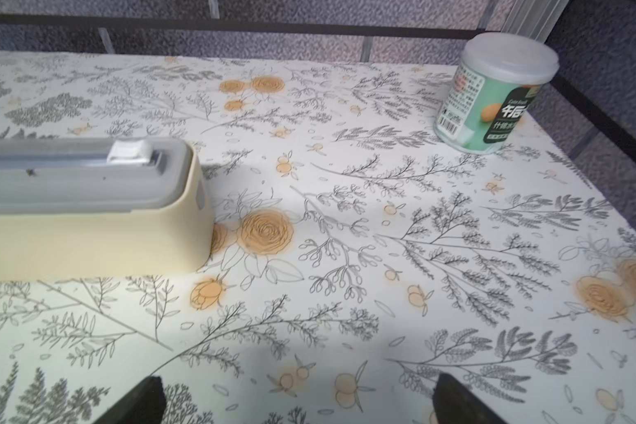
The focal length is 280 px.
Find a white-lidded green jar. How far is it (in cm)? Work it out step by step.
Position in the image: (493, 92)
Opposite edges: (453, 77), (527, 107)
Span in pixels = √((527 - 453)² + (107 - 77)²) = 80 px
Physical span ≈ 6.4 cm
Distance = focal length × physical span / span in pixels = 280 × 6.4 / 80 = 22.4 cm
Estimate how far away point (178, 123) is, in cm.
27.7
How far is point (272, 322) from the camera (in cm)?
16.2
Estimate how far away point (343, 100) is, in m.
0.313
